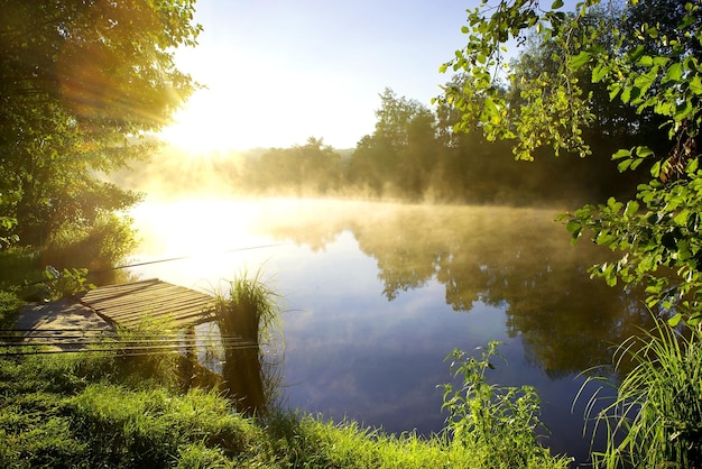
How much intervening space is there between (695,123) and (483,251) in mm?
9933

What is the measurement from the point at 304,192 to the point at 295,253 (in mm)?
29552

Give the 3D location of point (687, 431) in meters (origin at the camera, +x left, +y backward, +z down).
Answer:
(-1.40, -1.57, 0.82)

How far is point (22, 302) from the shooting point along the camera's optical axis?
5375 mm

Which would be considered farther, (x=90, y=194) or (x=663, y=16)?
(x=663, y=16)

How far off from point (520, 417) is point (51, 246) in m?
10.9

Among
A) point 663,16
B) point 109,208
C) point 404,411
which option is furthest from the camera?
point 663,16

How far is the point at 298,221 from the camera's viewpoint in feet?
62.6

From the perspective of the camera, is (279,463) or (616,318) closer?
(279,463)

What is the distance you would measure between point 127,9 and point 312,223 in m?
14.7

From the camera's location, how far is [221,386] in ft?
13.5

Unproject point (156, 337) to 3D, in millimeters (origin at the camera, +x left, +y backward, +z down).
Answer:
(2080, -4051, 1097)

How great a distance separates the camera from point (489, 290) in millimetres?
7363

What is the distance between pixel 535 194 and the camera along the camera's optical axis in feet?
74.3

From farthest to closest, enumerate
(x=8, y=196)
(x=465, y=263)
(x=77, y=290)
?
(x=465, y=263) > (x=77, y=290) > (x=8, y=196)

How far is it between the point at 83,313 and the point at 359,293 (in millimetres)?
4433

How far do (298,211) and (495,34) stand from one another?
23468 mm

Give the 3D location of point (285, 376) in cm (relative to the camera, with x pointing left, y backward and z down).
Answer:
(77, -445, 166)

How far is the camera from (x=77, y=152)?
7.24 metres

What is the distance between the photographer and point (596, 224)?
49.7 inches

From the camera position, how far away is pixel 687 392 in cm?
173

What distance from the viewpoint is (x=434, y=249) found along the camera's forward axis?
36.6ft

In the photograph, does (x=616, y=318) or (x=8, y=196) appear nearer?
(x=8, y=196)
